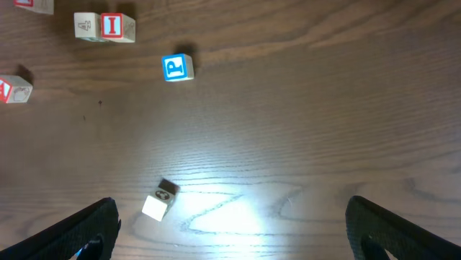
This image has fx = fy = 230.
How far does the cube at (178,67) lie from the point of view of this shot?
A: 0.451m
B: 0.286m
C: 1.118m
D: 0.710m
B
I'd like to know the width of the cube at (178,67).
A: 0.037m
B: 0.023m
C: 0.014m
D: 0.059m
A
